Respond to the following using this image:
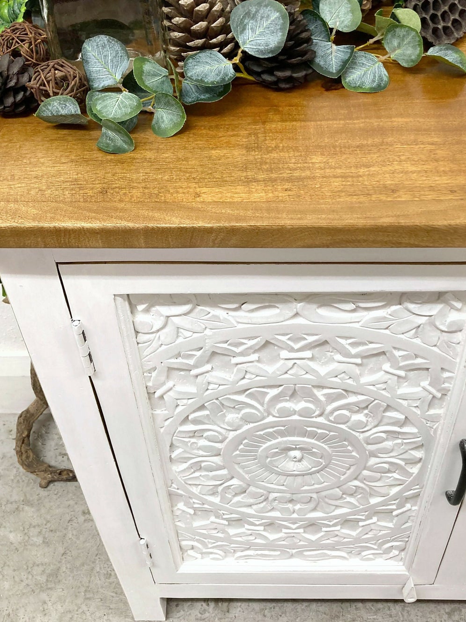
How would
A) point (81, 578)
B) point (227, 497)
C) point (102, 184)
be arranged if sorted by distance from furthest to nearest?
1. point (81, 578)
2. point (227, 497)
3. point (102, 184)

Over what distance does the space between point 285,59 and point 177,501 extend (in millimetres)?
552

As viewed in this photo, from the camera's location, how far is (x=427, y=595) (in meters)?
1.02

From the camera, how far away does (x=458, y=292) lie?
0.62 metres

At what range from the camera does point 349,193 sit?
1.77ft

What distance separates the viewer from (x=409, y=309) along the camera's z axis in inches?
25.1

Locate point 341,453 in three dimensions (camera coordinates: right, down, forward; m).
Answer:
(0.12, 0.16, 0.79)

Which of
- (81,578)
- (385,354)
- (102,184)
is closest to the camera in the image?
(102,184)

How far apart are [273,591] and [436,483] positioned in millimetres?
355

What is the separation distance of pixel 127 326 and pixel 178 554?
44 cm

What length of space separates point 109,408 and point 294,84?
0.38 m

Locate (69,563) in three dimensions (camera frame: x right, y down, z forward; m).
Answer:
(-0.28, 0.42, 1.20)

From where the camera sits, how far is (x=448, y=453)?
775 millimetres

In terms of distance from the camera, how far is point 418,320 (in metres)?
0.65

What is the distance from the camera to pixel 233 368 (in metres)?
0.70

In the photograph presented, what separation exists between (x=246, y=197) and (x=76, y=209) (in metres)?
0.13

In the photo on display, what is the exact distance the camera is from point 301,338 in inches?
26.3

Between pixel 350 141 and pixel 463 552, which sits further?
pixel 463 552

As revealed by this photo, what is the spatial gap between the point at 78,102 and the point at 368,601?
35.3 inches

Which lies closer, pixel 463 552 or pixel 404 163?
pixel 404 163

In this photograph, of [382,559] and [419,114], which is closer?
[419,114]

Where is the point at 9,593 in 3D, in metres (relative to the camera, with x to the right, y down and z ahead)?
(-0.37, 0.46, 1.17)

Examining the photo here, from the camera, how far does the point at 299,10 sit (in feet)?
2.19
